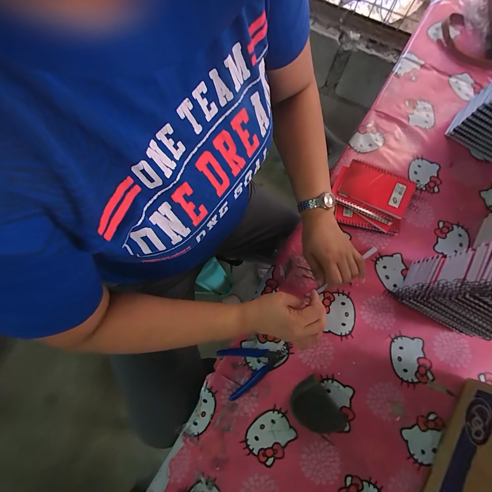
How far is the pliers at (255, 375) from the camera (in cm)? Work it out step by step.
Edges: (217, 355), (284, 355)
Actual size parallel to the image plane ~ 12.3 cm
Size in pixels = 284 - 217 = 67 px
Focal length ~ 240 px
Depth = focal length * actual size / size in pixels = 240 * 12.3 / 67 = 44.1 cm
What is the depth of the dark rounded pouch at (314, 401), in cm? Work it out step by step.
Edges: (304, 379), (343, 431)
Actual size parallel to the image plane ~ 11.3 cm
Size in pixels = sqrt((343 - 304)**2 + (431 - 379)**2) = 65 px
Depth = focal length * actual size / size in pixels = 240 * 11.3 / 65 = 41.7 cm
